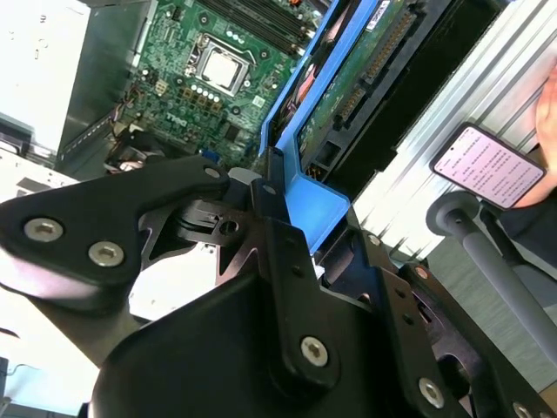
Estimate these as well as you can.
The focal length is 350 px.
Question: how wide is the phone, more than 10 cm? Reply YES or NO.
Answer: NO

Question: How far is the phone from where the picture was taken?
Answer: Approximately 47.5 cm

